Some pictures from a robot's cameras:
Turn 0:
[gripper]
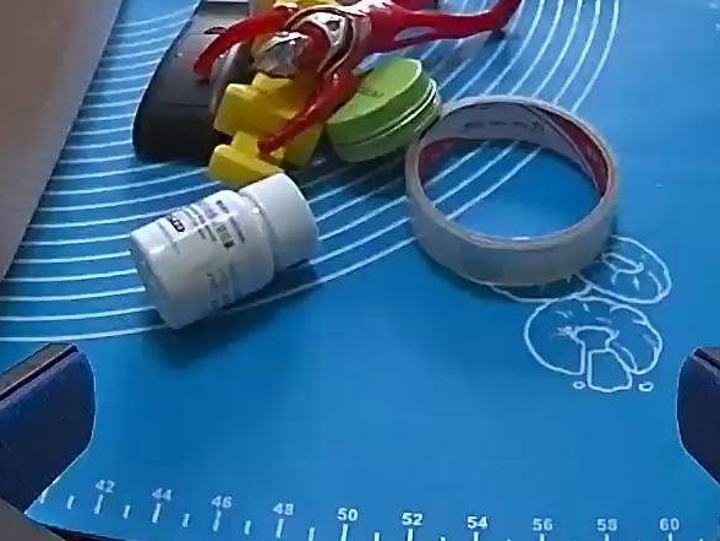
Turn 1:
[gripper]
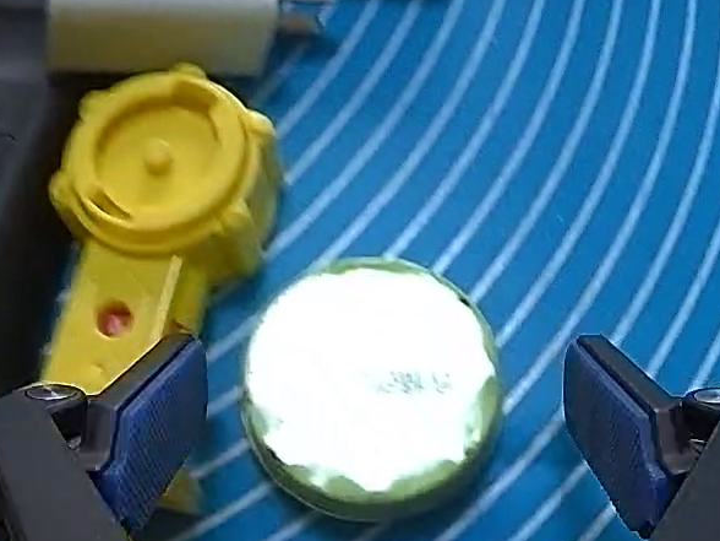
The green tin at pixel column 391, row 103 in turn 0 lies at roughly 14 inches from the camera.
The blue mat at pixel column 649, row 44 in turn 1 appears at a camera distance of 9 inches.
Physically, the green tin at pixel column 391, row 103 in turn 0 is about 2 inches in length.
